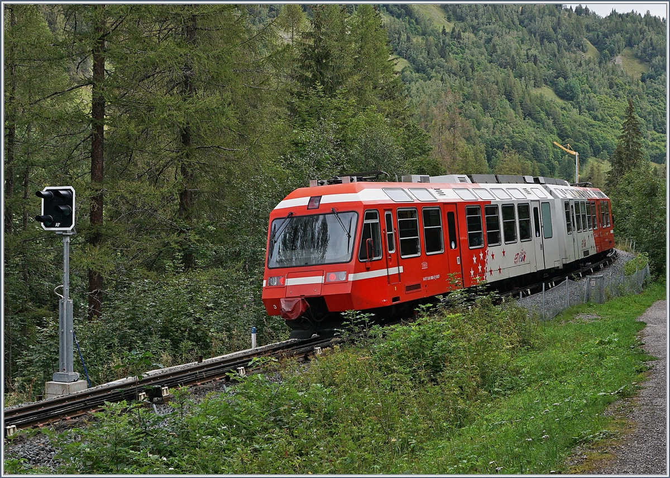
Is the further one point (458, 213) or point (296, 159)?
point (296, 159)

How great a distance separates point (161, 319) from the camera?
15930 mm

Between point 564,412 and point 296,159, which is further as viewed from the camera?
point 296,159

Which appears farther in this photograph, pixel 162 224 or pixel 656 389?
pixel 162 224

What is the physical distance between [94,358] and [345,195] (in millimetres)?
6648

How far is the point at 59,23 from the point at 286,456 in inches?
607

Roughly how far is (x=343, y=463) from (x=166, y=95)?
1413cm

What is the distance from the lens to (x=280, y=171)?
22.6 m

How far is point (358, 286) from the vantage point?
42.3ft

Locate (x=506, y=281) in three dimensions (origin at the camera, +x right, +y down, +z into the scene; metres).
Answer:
(4.98, 1.23, 19.67)

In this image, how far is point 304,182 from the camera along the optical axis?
72.8 ft

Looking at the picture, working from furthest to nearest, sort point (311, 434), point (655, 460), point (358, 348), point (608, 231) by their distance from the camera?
1. point (608, 231)
2. point (358, 348)
3. point (311, 434)
4. point (655, 460)

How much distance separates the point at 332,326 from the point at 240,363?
257 cm

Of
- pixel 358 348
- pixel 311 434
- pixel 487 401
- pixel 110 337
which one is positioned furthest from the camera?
pixel 110 337

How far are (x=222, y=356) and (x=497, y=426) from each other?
6.36 m

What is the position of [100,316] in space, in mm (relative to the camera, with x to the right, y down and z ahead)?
(-6177, 2049, 17781)

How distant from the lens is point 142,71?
1820 cm

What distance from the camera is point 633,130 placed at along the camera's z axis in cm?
7150

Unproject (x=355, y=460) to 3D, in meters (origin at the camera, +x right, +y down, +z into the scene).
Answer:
(0.21, 2.30, 7.01)

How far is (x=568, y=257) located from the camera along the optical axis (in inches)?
946

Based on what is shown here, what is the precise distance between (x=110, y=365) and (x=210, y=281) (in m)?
5.82

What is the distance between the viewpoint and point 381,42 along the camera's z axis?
48938 mm

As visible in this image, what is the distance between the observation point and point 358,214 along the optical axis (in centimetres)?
1320
